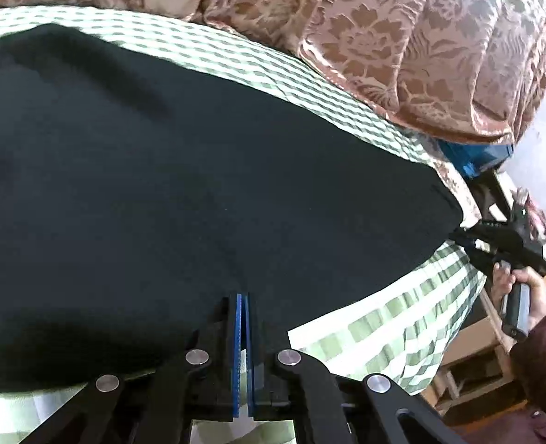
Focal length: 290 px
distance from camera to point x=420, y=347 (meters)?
0.217 meters
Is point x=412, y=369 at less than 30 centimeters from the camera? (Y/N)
Y
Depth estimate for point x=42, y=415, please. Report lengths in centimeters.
6.1 centimeters
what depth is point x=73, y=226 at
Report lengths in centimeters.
10.9 centimeters
